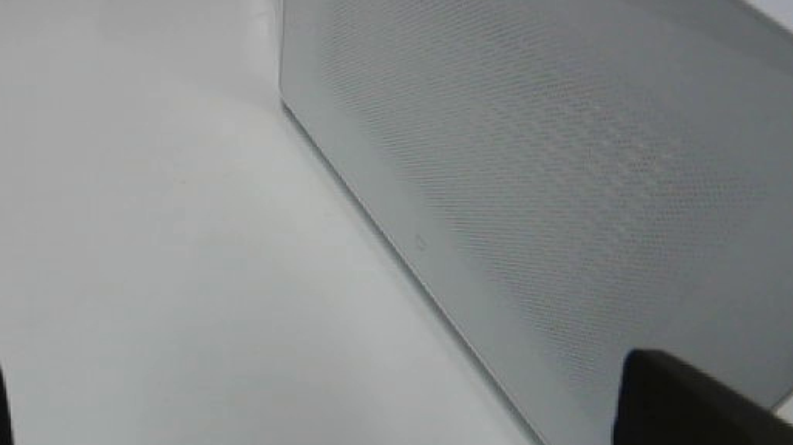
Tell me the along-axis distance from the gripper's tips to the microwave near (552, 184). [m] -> Moving straight along its axis, the tool tip reaches the level of the microwave near (552, 184) after 0.194 m.
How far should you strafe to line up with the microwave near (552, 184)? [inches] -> For the fingers to line up with the microwave near (552, 184), the hand should shift 3.9 in right.
